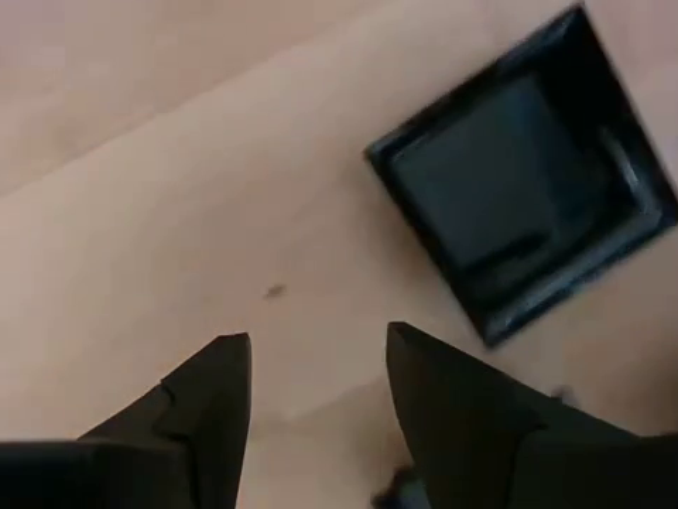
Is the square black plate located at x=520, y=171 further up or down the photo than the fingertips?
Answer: up
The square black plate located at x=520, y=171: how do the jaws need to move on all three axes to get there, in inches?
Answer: right 2.2 inches, up 1.4 inches, forward 1.0 inches
